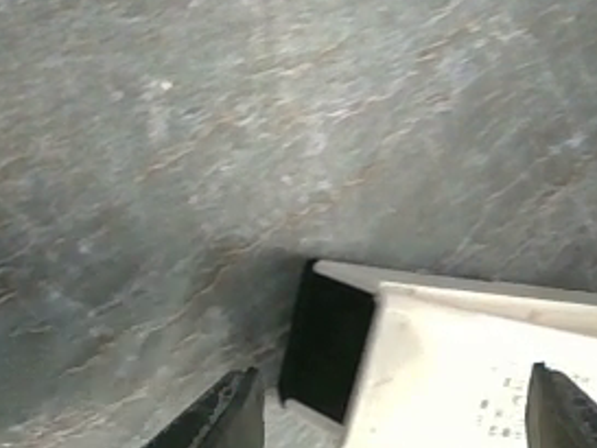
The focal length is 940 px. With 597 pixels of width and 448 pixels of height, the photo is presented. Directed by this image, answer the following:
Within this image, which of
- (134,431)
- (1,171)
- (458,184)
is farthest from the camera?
(458,184)

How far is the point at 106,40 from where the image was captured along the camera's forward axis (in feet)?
0.48

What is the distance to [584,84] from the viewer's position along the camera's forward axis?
8.55 inches

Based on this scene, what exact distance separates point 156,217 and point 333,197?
37 mm

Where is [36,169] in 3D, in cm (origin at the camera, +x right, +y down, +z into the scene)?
(-3.8, -0.8, 14.4)

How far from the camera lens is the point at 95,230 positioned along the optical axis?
151mm

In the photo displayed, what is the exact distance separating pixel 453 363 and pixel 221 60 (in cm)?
6.7

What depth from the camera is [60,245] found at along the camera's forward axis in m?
0.15

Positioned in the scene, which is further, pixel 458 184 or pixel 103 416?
pixel 458 184

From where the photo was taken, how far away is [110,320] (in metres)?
0.15

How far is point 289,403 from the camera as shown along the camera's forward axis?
0.18 metres

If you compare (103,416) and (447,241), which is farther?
(447,241)

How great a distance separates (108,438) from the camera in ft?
0.52

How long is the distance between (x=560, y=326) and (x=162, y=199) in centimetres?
8.7

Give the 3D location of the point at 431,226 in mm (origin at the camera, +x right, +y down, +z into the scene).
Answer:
(28, 1, 195)

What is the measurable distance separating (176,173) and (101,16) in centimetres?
2.7

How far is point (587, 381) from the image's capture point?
7.05 inches

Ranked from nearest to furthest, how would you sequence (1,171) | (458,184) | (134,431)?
(1,171) → (134,431) → (458,184)

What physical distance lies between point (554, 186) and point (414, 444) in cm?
7.9

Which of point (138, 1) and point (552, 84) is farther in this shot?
point (552, 84)

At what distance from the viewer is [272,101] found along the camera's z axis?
0.17 m

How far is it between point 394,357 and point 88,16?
0.07m

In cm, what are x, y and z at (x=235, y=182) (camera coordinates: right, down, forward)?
(-1.0, -0.7, 16.5)
